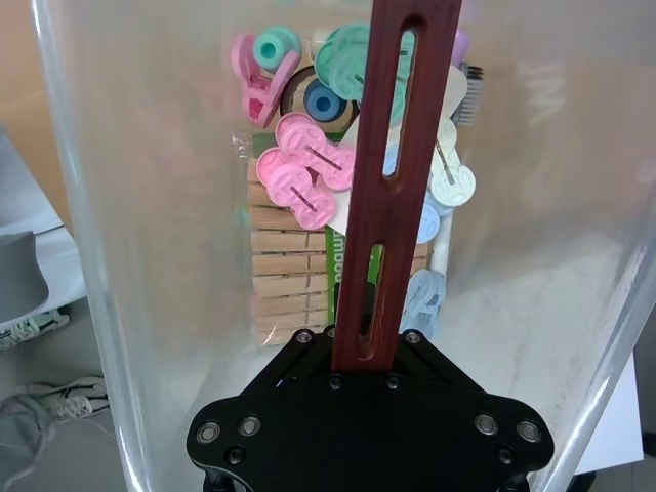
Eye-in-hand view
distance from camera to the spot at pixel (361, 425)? About 0.109 m
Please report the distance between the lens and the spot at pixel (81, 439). About 1.188 m
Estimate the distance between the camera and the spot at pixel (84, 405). About 1.047 m
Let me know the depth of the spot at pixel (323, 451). About 0.103 m
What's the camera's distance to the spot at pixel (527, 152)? About 0.387 m
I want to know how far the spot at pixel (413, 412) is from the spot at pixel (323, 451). About 0.028 m
